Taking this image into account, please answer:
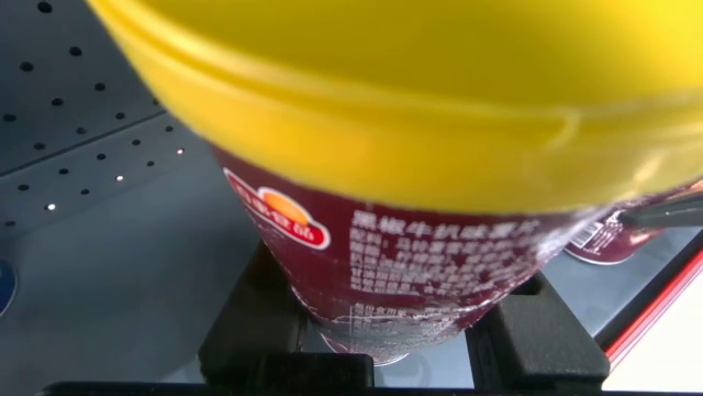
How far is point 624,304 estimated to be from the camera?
25.2cm

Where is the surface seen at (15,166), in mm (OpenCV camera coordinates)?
(-216, -23, 228)

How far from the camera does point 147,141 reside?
270mm

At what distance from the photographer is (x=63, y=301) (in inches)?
9.46

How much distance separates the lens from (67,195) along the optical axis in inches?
10.25

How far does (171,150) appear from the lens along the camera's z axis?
11.31 inches

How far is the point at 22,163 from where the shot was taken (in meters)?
0.23

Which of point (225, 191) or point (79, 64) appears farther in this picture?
point (225, 191)

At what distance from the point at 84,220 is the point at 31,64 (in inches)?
4.68

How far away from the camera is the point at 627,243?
0.749ft

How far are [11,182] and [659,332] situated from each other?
465 mm

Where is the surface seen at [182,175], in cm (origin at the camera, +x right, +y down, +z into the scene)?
(-14.0, -2.3, 29.8)

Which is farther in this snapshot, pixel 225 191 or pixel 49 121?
pixel 225 191

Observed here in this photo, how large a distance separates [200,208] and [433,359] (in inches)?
8.06

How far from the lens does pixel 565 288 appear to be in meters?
0.26

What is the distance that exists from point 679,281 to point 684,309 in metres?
0.03

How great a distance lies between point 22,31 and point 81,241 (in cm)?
14.4

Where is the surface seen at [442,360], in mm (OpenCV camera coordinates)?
(57, 99, 223)

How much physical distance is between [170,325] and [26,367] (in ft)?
0.27

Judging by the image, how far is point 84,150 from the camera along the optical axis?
246mm
